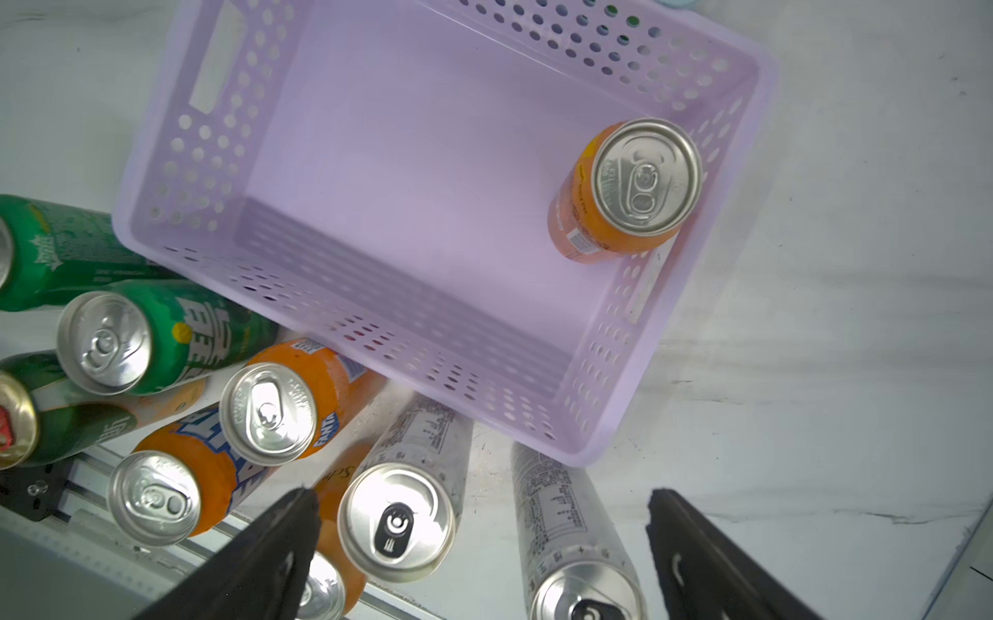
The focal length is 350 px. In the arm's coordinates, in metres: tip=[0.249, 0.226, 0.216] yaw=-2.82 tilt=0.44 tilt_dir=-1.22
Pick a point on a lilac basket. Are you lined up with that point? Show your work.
Lilac basket: pixel (360, 143)
Spot straight below the gripper: (490, 368)
Gap right in the picture ≈ -0.108 m
Gap up in the picture ≈ 0.175 m
Picture right, in the arm's axes = (cos(yaw), sin(yaw)) = (cos(-2.82), sin(-2.82)) = (-0.949, -0.316)
Picture up, in the arm's axes = (-sin(yaw), cos(yaw)) = (0.316, -0.949)
Move = gap right × picture right + gap up × picture up = -0.108 × (-0.949, -0.316) + 0.175 × (0.316, -0.949) = (0.158, -0.132) m
Goal = tip + move = (0.249, 0.226) + (0.158, -0.132) = (0.407, 0.094) m
Length of the move = √(0.158² + (-0.132)²) = 0.206 m
Lined up (within 0.02 m)? 0.206 ≥ 0.02, so no
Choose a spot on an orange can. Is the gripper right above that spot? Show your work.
Orange can: pixel (626, 199)
Spot straight below the gripper: (490, 368)
Gap right in the picture ≈ 0.069 m
Gap up in the picture ≈ 0.102 m
Picture right, in the arm's axes = (cos(yaw), sin(yaw)) = (cos(-2.82), sin(-2.82)) = (-0.949, -0.316)
Picture up, in the arm's axes = (-sin(yaw), cos(yaw)) = (0.316, -0.949)
Move = gap right × picture right + gap up × picture up = 0.069 × (-0.949, -0.316) + 0.102 × (0.316, -0.949) = (-0.033, -0.119) m
Goal = tip + move = (0.249, 0.226) + (-0.033, -0.119) = (0.216, 0.107) m
Length of the move = √((-0.033)² + (-0.119)²) = 0.123 m
Lined up (within 0.02 m)? 0.123 ≥ 0.02, so no
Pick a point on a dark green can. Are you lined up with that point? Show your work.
Dark green can: pixel (143, 334)
Spot straight below the gripper: (490, 368)
Gap right in the picture ≈ -0.192 m
Gap up in the picture ≈ 0.035 m
Picture right, in the arm's axes = (cos(yaw), sin(yaw)) = (cos(-2.82), sin(-2.82)) = (-0.949, -0.316)
Picture up, in the arm's axes = (-sin(yaw), cos(yaw)) = (0.316, -0.949)
Move = gap right × picture right + gap up × picture up = -0.192 × (-0.949, -0.316) + 0.035 × (0.316, -0.949) = (0.193, 0.027) m
Goal = tip + move = (0.249, 0.226) + (0.193, 0.027) = (0.442, 0.253) m
Length of the move = √(0.193² + 0.027²) = 0.195 m
Lined up (within 0.02 m)? 0.195 ≥ 0.02, so no
